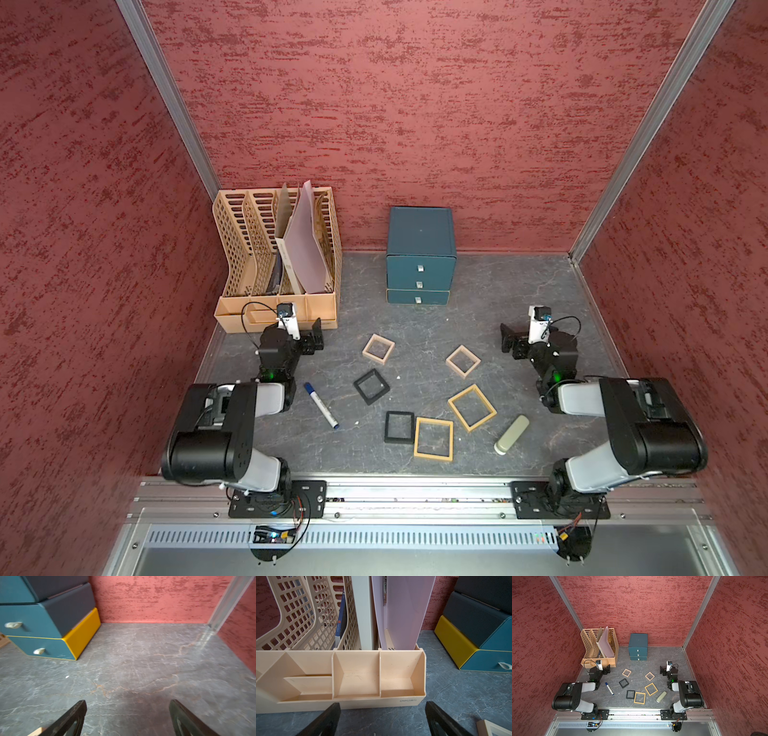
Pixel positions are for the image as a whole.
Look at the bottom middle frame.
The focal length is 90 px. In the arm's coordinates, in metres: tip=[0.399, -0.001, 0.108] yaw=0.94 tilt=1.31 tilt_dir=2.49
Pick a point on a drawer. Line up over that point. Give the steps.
Drawer: pixel (484, 638)
Going straight down, the gripper lands at: (379, 728)
Error right in the image ≈ 0.235 m
Error up in the image ≈ 0.141 m
Image right, in the arm's axes = (cos(yaw), sin(yaw)) = (cos(0.94), sin(0.94)) = (0.590, 0.808)
Image up, in the arm's axes = (-sin(yaw), cos(yaw)) = (-0.808, 0.590)
Move = error right · image right + error up · image up = 0.235 · (0.590, 0.808) + 0.141 · (-0.808, 0.590) = (0.025, 0.273) m
Target = tip + move = (0.399, -0.001) + (0.025, 0.273) = (0.424, 0.272) m
Length of the move = √(0.025² + 0.273²) = 0.274 m
Lined up to begin with (within 0.02 m)? 0.274 ≥ 0.02, so no
